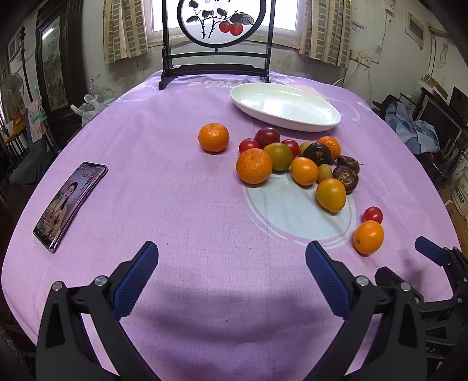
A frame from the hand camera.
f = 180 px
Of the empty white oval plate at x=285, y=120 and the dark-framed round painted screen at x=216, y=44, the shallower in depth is the empty white oval plate.
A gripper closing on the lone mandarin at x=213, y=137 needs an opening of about 4.5 centimeters.
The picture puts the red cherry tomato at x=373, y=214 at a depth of 17.1 centimeters.
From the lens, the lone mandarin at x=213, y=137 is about 24.3 centimeters away.
